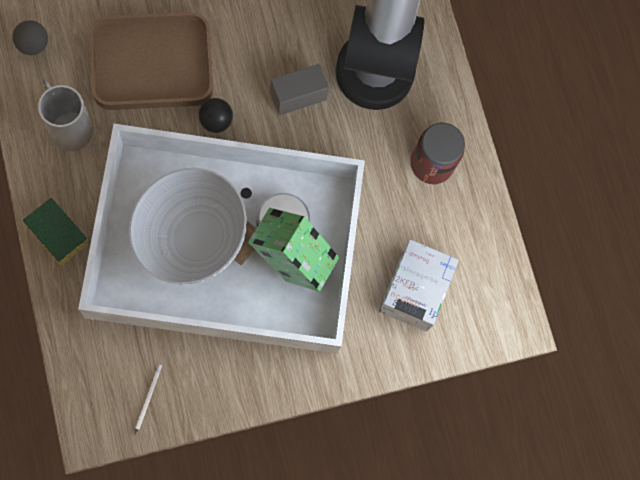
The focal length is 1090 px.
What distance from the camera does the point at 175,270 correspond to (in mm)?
1673

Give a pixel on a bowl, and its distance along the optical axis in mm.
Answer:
(187, 226), 1707 mm

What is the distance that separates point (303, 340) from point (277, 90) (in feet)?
1.361

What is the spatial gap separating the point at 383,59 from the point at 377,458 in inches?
44.29

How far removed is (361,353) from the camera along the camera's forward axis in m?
1.724

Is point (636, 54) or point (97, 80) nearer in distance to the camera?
point (97, 80)

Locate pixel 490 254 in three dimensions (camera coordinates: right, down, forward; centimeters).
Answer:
(27.9, 2.4, 178.0)

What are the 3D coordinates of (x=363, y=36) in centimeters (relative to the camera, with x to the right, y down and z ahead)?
(6.7, -31.4, 167.6)

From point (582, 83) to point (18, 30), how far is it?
153.8cm

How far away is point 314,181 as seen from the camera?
1.786 meters

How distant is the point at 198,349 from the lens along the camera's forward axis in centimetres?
170.6

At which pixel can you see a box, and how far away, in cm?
(418,285), 169.0 cm

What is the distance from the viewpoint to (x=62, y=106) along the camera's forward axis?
175.2 centimetres

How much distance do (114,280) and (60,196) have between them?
166mm

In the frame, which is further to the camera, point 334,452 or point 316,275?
point 334,452

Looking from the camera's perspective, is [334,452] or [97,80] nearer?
[97,80]

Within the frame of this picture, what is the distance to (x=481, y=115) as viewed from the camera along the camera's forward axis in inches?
72.47

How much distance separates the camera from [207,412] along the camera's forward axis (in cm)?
168.3

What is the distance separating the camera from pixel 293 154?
5.641 feet
